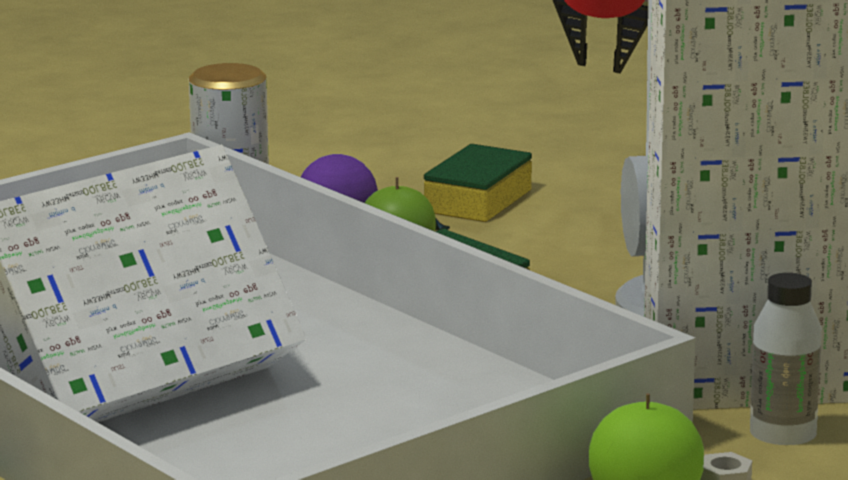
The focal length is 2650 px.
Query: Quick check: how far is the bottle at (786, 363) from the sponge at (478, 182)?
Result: 1.6 ft
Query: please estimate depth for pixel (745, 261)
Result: 6.1 ft
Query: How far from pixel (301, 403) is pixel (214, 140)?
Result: 1.3 ft
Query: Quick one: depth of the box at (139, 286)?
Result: 6.1 ft
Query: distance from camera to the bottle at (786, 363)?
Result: 5.9 ft
